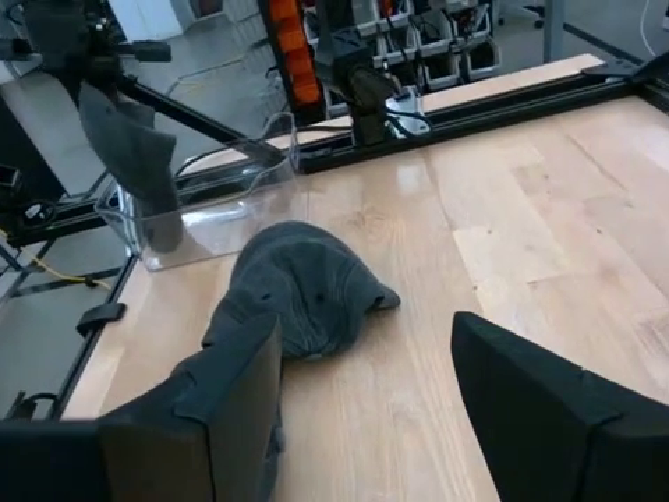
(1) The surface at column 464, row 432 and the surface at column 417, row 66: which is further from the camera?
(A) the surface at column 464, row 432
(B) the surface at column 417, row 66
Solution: (B) the surface at column 417, row 66
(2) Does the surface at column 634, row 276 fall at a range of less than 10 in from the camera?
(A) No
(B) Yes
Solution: (A) No
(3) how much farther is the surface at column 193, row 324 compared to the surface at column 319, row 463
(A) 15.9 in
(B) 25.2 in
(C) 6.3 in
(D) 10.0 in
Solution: (C) 6.3 in
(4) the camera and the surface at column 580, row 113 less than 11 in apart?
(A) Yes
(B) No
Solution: (B) No
